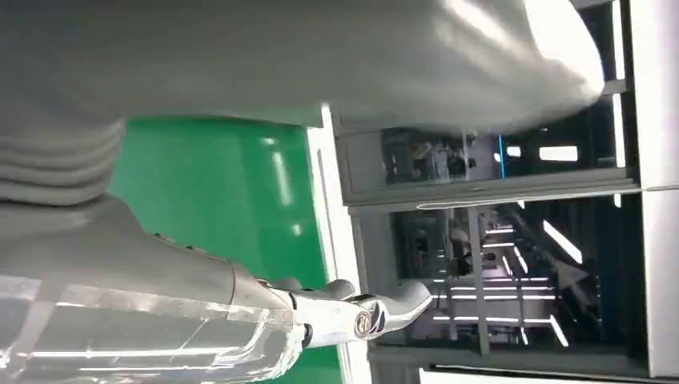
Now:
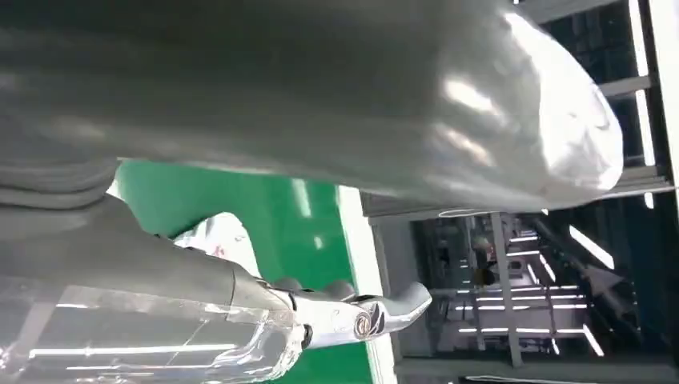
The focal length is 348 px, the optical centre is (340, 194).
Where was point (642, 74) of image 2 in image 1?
[619, 77]
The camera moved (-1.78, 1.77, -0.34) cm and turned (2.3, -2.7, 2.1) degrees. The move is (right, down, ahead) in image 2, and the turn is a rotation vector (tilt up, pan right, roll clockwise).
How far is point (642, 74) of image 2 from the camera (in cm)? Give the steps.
In image 1: (619, 77)
Lens distortion: small
Without the rotation = (619, 77) rotated by (-2.3, 2.7, -2.1) degrees = (639, 77)
Disparity in x = 639 − 642 = -3 px, too small to triangulate
Estimated depth ≈ 168.2 cm
